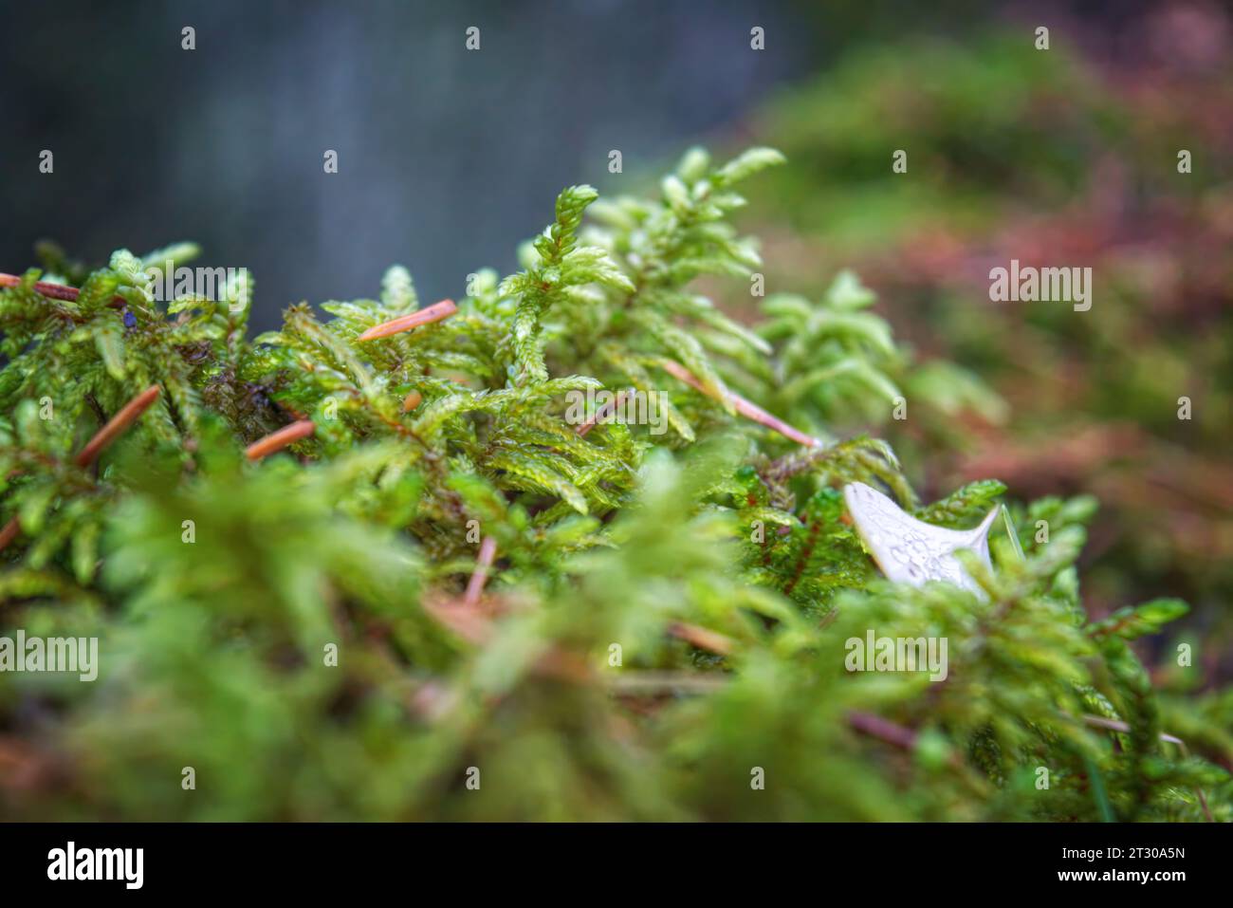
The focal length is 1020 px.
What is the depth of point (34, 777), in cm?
6.0
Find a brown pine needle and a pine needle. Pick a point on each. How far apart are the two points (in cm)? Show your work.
Brown pine needle: at (743, 406), depth ≈ 10.6 cm
Pine needle: at (411, 321), depth ≈ 9.7 cm
Offset across the image ≈ 3.4 cm
Depth offset = 10.6 − 9.7 = 0.9 cm
Distance = √(offset across the image² + depth offset²) = √(3.4² + 0.9²) = 3.5 cm
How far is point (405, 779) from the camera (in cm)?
6.0
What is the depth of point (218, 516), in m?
0.06
